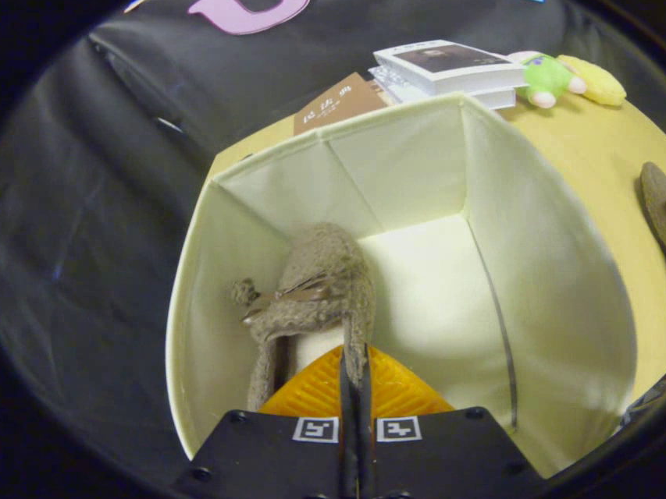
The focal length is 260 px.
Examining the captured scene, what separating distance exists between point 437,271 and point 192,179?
783 millimetres

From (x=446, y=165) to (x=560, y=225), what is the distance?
118 millimetres

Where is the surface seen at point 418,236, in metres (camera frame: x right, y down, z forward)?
(0.086, -0.015, 0.247)

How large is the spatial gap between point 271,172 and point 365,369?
163mm

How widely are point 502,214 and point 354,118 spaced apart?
11.8 centimetres

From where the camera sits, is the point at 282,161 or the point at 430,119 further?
the point at 282,161

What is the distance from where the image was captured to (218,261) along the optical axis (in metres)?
0.172

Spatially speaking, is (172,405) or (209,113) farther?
(209,113)

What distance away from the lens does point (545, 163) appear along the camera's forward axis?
0.074 metres

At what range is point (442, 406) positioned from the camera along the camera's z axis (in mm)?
74

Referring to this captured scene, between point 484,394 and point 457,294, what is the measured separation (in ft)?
0.367

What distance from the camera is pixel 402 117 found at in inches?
5.33

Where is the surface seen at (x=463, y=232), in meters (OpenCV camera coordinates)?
(0.125, -0.019, 0.225)

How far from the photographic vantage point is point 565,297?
0.253 ft

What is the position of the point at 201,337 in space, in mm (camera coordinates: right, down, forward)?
(-81, 60, 133)

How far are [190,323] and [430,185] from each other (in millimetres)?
211

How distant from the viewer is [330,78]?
55.3 centimetres

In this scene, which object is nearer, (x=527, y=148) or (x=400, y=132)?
(x=527, y=148)

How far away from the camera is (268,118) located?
659mm

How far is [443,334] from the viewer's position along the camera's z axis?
199 millimetres

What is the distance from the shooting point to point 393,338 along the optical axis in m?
0.221

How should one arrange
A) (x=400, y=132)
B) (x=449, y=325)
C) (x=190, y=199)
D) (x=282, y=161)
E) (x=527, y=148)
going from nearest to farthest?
(x=527, y=148) < (x=400, y=132) < (x=282, y=161) < (x=449, y=325) < (x=190, y=199)

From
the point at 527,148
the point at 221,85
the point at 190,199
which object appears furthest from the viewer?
the point at 190,199
